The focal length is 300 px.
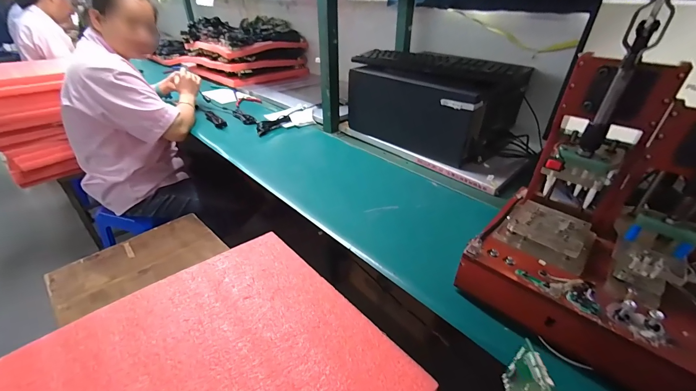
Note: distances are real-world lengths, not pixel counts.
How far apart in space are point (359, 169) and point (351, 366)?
46.8 centimetres

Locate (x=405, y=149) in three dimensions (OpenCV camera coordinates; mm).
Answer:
(163, -130, 855)

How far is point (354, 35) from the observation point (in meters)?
1.186

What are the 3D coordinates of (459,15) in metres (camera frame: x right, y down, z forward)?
(0.358, -0.576, 0.974)

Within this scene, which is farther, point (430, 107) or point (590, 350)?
point (430, 107)

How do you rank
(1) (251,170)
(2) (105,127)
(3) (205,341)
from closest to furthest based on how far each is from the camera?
1. (3) (205,341)
2. (1) (251,170)
3. (2) (105,127)

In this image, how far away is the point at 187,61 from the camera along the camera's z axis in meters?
1.776

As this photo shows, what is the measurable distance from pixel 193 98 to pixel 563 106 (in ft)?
3.713

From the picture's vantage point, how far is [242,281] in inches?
22.16

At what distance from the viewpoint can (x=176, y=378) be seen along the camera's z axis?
417 millimetres

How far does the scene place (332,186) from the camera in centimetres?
74.7

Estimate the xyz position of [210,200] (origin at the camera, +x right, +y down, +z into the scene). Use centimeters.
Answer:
(-55.9, 1.9, 123.6)

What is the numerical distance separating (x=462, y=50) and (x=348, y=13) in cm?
52.6

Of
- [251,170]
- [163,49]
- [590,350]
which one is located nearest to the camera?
[590,350]

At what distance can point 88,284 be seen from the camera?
822 mm

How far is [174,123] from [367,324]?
2.826 feet

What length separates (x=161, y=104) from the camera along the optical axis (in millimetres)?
963

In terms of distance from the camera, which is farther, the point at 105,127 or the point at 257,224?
the point at 257,224

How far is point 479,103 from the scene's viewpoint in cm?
67.3

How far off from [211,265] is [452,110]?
61.7 cm

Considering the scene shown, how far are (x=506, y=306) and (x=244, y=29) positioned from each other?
1.826 m

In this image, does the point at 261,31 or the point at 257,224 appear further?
the point at 261,31

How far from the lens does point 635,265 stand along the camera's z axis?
371 millimetres
